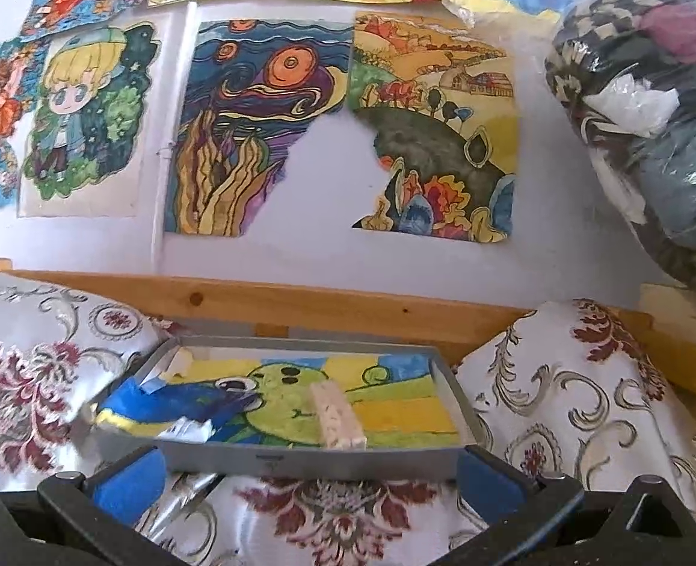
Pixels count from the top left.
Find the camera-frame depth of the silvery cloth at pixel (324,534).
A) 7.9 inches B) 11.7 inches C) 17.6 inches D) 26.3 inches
B)
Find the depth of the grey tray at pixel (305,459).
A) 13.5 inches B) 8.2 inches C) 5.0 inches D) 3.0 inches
A)
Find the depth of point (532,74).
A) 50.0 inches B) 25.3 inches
B)
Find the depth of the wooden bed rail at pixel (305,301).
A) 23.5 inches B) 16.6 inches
A)
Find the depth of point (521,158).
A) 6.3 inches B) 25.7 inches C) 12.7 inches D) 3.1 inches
B)
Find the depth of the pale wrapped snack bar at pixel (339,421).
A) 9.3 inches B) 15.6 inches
B)
